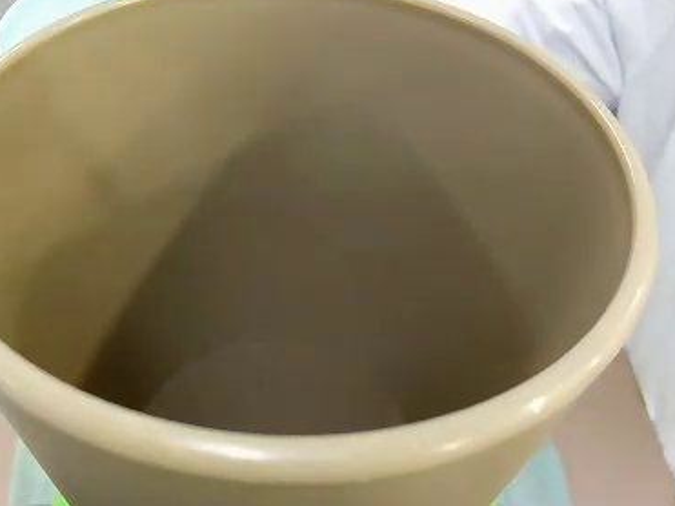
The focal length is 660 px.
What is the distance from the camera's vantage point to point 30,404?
0.051 meters

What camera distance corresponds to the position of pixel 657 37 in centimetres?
40.7

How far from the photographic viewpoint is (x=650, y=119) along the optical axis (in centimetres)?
43.9

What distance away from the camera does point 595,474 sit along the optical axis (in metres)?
0.444

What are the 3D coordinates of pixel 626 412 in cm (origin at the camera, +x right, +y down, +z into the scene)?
(23.2, 12.3, 47.9)

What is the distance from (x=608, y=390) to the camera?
0.493 metres

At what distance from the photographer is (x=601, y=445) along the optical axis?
46.0 cm

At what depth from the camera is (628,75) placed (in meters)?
0.445

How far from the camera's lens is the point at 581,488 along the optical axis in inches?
17.17

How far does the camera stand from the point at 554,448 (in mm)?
455
